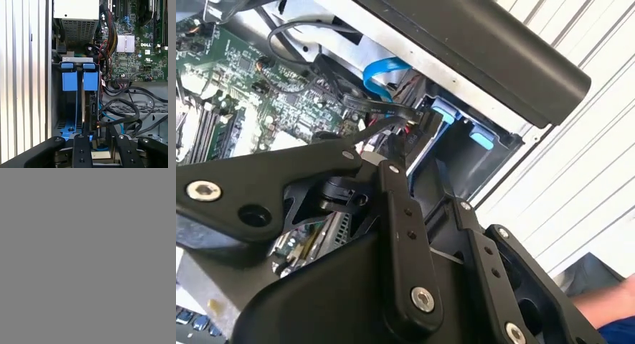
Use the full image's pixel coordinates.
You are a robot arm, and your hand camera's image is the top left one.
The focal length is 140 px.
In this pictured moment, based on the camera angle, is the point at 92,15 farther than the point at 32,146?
No

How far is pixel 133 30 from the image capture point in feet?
1.110

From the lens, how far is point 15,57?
348 millimetres

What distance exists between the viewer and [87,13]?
0.621ft

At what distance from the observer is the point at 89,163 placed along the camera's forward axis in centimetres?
7.3

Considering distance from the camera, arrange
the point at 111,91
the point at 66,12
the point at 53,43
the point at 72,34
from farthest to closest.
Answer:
the point at 111,91, the point at 72,34, the point at 53,43, the point at 66,12

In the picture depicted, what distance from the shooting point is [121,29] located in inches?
13.24

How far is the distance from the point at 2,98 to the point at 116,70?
29.1 cm

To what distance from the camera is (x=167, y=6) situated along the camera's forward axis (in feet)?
1.101

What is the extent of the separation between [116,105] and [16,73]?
0.261 meters

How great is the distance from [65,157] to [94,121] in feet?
0.362

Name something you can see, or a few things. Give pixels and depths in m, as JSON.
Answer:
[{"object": "motherboard", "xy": [139, 59], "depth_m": 0.342}]

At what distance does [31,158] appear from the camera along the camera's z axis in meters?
0.079

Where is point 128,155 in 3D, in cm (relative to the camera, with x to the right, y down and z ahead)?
(2.6, 4.1, 7.9)

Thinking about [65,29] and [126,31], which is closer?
[65,29]

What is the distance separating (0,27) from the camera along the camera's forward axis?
1.125 ft

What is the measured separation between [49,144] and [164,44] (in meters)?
0.352

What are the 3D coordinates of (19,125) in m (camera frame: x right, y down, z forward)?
(-0.163, 0.105, 0.349)
